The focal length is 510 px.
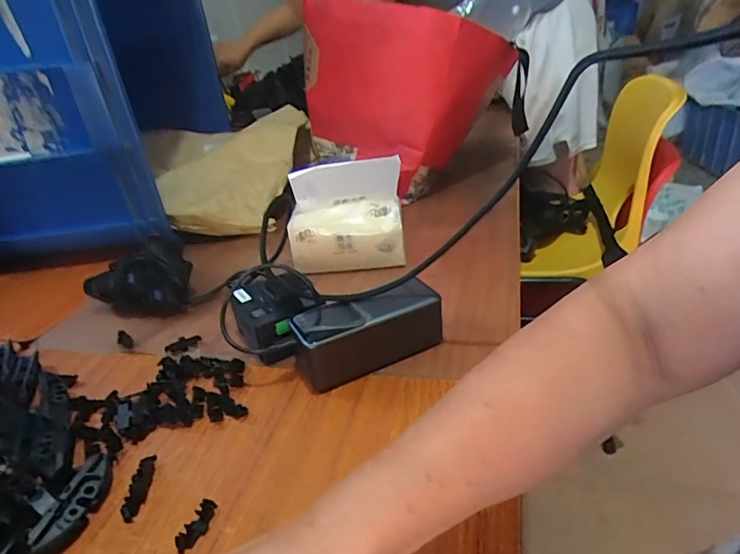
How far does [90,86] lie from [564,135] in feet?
3.10

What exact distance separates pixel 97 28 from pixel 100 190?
203 millimetres

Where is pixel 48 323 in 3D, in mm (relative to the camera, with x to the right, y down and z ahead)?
(-396, 57, 627)

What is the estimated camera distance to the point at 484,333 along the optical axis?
474 mm

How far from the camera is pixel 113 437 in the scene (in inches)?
16.21

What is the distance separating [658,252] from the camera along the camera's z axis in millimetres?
271

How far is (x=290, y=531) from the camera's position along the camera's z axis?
223 millimetres

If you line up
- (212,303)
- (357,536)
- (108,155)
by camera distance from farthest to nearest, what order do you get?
1. (108,155)
2. (212,303)
3. (357,536)

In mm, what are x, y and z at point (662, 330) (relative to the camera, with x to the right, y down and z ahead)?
(158, 29, 274)

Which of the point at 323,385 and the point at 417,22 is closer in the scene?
the point at 323,385

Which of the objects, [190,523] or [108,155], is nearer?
[190,523]

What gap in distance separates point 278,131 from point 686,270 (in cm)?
75.3

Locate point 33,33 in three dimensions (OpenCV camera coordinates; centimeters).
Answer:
(-38.6, -28.0, 58.6)

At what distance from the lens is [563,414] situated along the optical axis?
0.28 m

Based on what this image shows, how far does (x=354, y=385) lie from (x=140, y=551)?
0.19 metres

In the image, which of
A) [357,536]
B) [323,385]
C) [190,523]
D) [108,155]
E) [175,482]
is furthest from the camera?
[108,155]

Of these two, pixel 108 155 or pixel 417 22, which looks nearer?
pixel 108 155

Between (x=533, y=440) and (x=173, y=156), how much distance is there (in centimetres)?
95.7

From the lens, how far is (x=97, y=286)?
1.880 ft

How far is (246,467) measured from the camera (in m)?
0.37

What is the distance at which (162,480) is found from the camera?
370mm

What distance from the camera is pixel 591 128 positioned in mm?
1173

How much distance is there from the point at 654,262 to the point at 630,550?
3.104 feet
